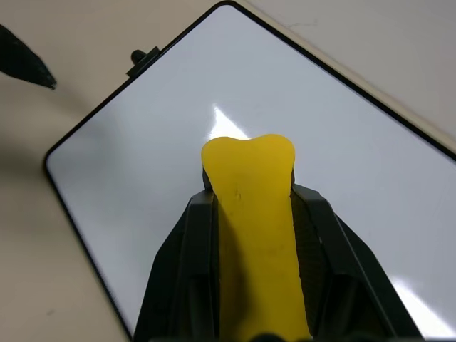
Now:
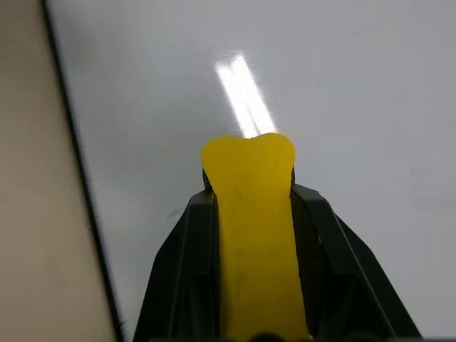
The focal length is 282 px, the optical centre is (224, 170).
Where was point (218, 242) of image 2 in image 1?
on the gripper
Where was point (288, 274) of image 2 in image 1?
moved
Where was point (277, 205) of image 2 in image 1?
moved
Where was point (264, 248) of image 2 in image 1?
moved
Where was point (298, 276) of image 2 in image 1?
on the gripper
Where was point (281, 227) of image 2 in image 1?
moved
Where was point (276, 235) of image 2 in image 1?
moved
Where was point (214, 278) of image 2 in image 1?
on the gripper
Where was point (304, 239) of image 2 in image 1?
on the gripper
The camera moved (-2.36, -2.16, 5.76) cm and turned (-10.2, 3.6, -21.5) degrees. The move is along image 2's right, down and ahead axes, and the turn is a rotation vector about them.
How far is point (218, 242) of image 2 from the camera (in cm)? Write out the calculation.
In image 1: it moves with the camera, so can't triangulate
Estimated depth ≈ 7.8 cm
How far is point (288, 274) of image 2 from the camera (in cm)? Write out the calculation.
In image 1: it moved, so can't triangulate
Estimated depth ≈ 7.5 cm
